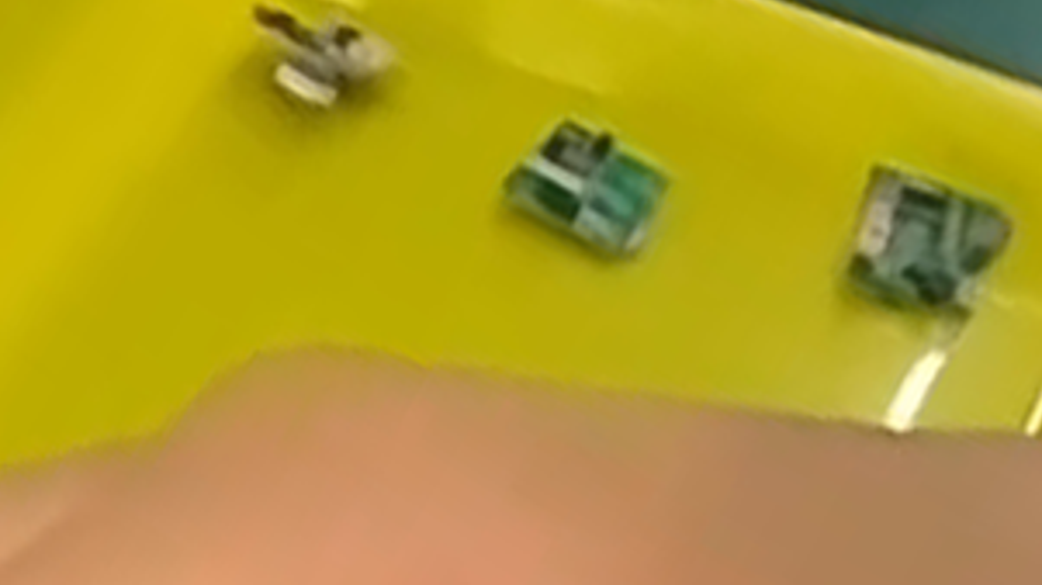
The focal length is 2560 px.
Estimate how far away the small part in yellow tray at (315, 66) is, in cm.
59.1
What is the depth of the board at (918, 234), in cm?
55.6
